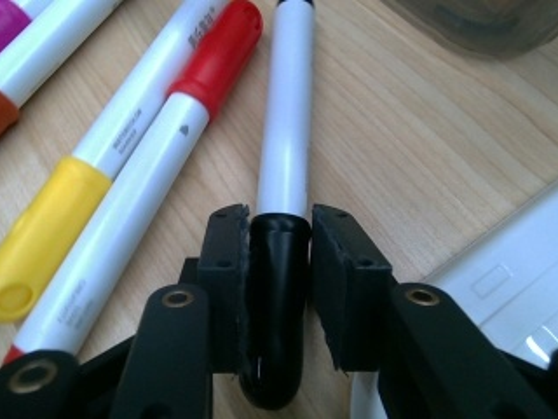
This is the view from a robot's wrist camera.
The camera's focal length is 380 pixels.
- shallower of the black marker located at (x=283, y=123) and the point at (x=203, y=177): The black marker located at (x=283, y=123).
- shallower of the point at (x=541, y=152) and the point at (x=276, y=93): The point at (x=276, y=93).
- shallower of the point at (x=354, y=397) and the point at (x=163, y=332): The point at (x=163, y=332).
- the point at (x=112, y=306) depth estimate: 105 mm.
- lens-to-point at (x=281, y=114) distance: 99 mm.
